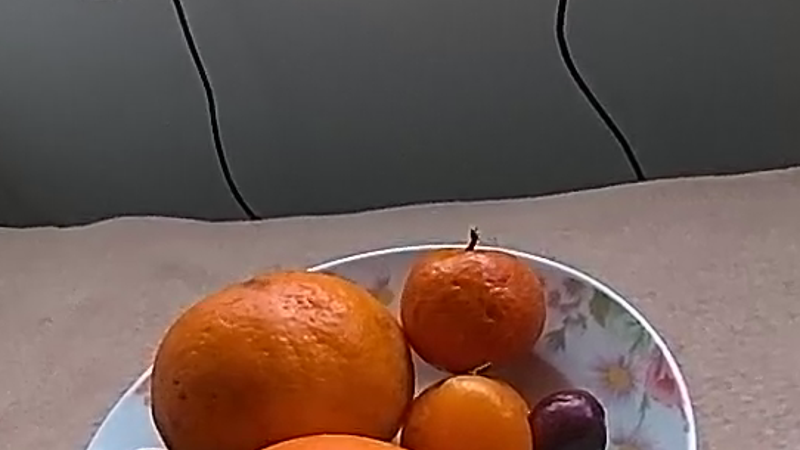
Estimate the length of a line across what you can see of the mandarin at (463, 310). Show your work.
Real size ≈ 4.1 cm
Endpoints: (397, 310), (546, 310)
Apparent size = 546 − 397 = 149 px
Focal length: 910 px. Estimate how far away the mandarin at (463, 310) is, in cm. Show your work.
Depth = focal length × real size / apparent size = 910 × 4.1 / 149 = 25.0 cm
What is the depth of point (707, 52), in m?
0.443
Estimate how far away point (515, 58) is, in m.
0.473
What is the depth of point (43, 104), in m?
0.587
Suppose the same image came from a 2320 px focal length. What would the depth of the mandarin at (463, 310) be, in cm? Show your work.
Depth = focal length × real size / apparent size = 2320 × 4.1 / 149 = 63.8 cm
